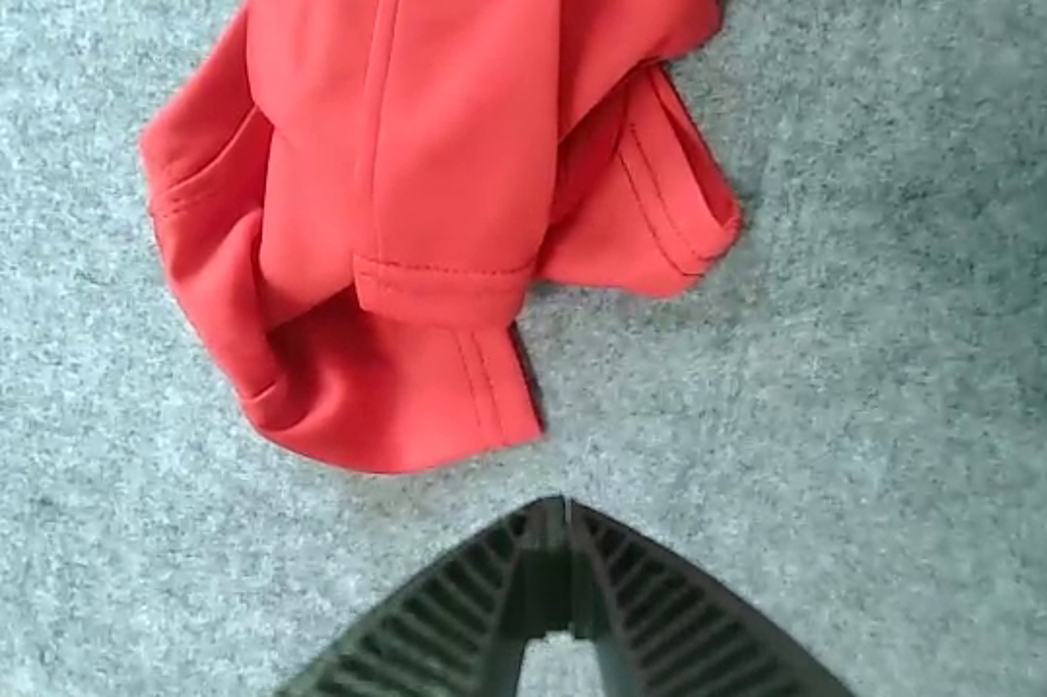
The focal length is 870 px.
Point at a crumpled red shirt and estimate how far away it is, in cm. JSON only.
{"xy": [449, 123], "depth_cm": 20.9}
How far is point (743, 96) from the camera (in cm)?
25.0
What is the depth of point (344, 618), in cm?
29.1
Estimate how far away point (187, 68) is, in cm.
28.5
